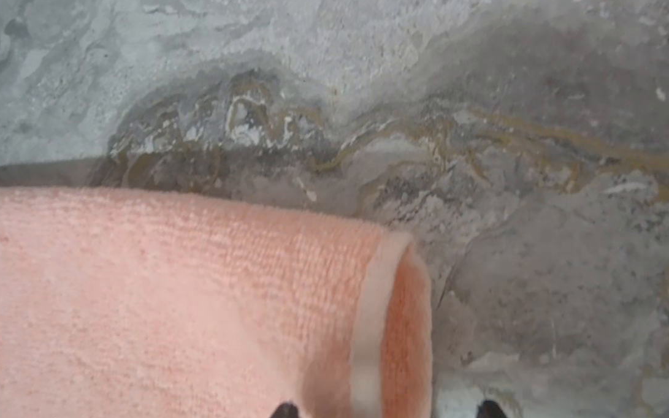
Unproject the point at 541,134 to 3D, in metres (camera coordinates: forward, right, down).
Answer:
(0.109, 0.058, -0.020)

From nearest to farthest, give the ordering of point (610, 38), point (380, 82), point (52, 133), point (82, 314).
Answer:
point (610, 38)
point (380, 82)
point (82, 314)
point (52, 133)

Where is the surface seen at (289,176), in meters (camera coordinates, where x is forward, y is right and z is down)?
(0.142, -0.014, -0.011)

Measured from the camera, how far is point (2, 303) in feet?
0.59

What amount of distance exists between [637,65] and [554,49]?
2.1 centimetres

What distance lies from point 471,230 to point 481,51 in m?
0.05

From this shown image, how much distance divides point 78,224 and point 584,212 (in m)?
0.16

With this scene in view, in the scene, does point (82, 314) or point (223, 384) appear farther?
point (82, 314)

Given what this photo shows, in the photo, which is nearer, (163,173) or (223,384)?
(223,384)

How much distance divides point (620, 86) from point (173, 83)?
0.15 meters

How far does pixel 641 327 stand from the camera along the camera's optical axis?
0.10 m

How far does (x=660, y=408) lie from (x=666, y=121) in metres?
0.07

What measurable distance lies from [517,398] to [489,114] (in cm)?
7.7

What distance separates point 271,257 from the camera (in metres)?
0.11

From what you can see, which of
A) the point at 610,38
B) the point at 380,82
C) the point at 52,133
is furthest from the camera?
the point at 52,133

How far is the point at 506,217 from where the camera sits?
11.4 cm

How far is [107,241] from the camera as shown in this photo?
145mm

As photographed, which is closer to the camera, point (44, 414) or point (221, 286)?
point (221, 286)

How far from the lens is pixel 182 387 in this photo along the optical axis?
14.6 cm

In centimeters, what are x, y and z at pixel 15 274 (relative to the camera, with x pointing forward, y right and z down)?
(17.4, -11.8, 2.3)

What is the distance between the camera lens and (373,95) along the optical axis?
0.13 m

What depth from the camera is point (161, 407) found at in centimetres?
15.1

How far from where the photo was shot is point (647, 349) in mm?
100
